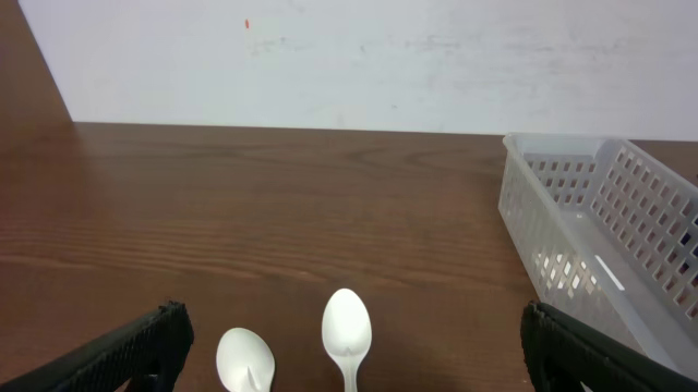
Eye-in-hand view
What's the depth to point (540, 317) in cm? 8.5 cm.
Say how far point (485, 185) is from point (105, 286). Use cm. 43.1 cm.
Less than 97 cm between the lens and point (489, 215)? Yep.
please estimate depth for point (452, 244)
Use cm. 36.5 cm.
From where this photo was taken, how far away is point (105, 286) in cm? 30.9 cm.
